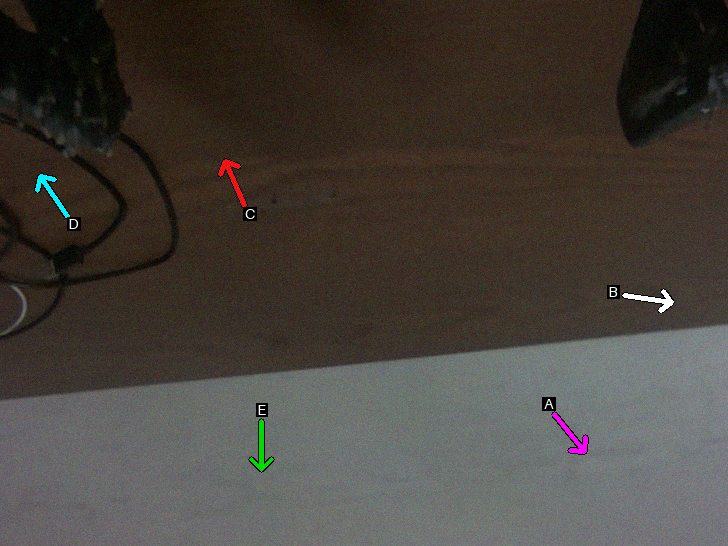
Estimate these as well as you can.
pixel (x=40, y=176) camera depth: 313 mm.
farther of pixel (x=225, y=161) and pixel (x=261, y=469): Pixel (x=261, y=469).
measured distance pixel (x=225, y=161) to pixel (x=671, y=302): 511 mm.
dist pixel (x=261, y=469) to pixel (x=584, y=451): 362 mm.
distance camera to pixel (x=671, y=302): 551 mm.
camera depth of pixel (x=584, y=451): 544 mm.
